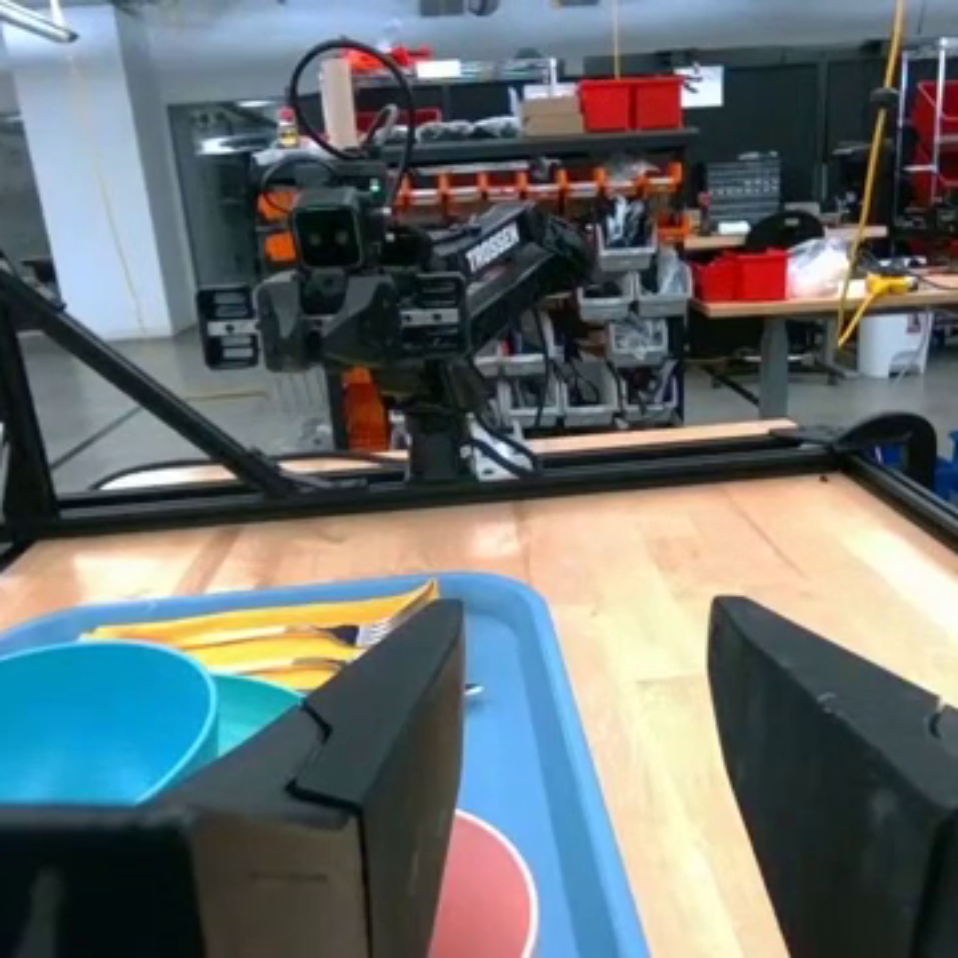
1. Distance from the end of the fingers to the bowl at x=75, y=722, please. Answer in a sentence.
From the end effector fingertips to the bowl at x=75, y=722 it is 34.2 cm.
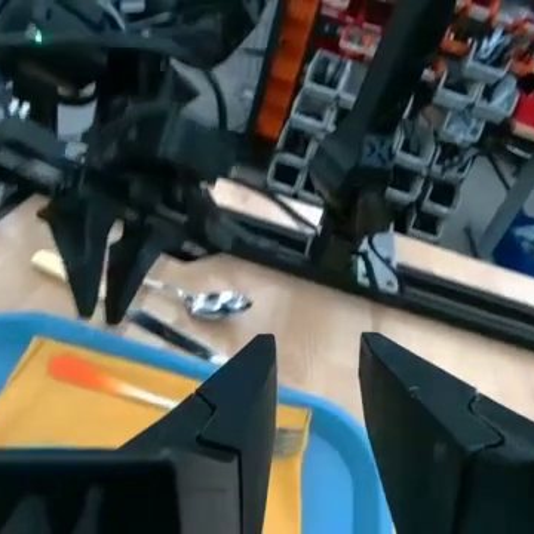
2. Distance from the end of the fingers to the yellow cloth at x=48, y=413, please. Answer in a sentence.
From the end effector fingertips to the yellow cloth at x=48, y=413 it is 30.2 cm.
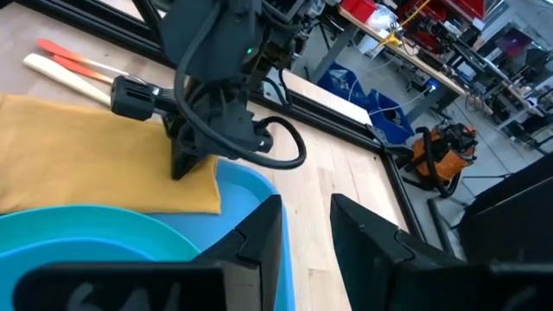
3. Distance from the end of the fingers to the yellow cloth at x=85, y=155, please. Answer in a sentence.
From the end effector fingertips to the yellow cloth at x=85, y=155 it is 29.6 cm.
